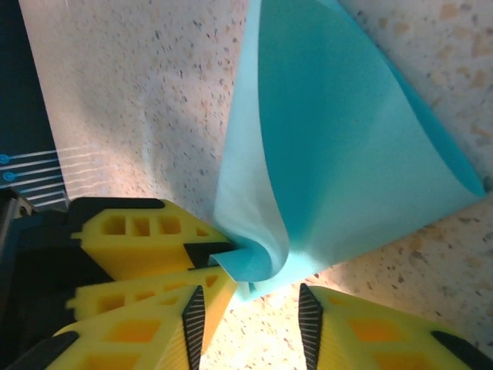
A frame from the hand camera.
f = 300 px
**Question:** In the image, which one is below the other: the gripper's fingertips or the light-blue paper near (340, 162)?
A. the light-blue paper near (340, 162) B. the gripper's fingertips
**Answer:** B

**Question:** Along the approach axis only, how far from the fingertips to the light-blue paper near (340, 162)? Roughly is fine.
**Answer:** 0.01 m

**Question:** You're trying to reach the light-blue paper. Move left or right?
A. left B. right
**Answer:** B

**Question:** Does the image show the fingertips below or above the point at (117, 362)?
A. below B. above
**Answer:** B

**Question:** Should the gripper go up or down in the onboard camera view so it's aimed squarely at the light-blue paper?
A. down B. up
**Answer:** B

